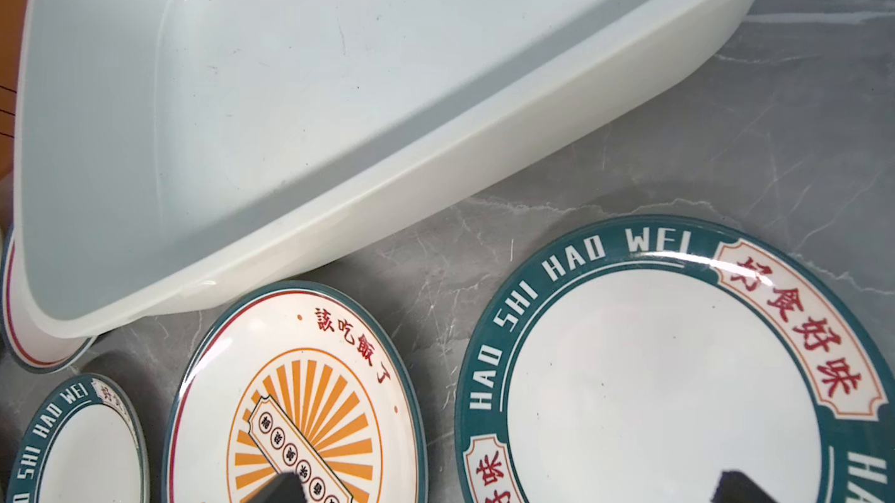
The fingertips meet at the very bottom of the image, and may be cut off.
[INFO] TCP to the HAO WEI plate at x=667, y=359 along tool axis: 8.9 cm
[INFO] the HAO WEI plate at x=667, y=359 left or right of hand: Right
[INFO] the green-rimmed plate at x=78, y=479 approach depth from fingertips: 17.2 cm
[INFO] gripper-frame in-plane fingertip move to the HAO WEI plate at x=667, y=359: Right 7.4 cm / down 4.0 cm
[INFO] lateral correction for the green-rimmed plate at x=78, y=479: Left
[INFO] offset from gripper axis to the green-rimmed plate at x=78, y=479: Left 34.6 cm / down 22.3 cm
